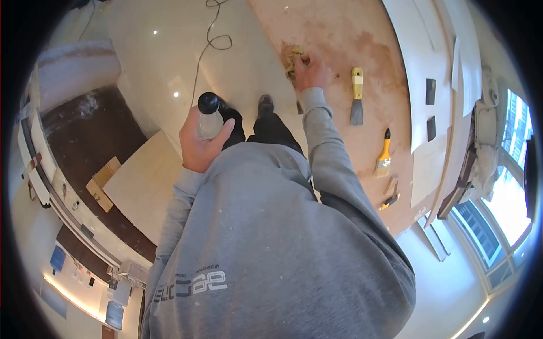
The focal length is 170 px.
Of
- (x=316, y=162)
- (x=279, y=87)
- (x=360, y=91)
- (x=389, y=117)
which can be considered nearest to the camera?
(x=316, y=162)

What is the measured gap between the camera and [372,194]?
72.9 centimetres

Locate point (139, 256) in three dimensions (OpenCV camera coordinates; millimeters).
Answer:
(-785, 459, 702)

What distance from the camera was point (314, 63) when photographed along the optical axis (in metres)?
0.338

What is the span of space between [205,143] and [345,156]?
0.942ft

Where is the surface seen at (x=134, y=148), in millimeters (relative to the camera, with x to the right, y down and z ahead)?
(-1183, -257, 1093)

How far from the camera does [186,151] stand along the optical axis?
11.70 inches

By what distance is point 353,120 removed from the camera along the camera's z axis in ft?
1.645

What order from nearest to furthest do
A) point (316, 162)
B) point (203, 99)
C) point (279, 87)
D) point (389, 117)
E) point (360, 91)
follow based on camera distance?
point (203, 99), point (316, 162), point (360, 91), point (389, 117), point (279, 87)

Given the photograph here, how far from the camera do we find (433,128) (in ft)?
1.756

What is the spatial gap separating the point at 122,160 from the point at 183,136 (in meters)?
1.291

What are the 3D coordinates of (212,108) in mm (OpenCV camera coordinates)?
(-88, -99, 221)

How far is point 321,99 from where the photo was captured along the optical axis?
0.377 metres

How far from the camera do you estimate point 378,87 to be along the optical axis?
437 millimetres

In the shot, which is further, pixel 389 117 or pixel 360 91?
pixel 389 117

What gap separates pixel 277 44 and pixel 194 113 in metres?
0.296

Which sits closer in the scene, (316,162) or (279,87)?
(316,162)

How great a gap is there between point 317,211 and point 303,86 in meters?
0.288

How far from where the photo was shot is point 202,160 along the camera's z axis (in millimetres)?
307

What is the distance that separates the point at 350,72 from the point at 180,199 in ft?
1.844

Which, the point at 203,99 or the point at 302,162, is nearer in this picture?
the point at 203,99

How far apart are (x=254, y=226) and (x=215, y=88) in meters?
1.157

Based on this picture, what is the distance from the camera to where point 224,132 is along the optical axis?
30.8 centimetres
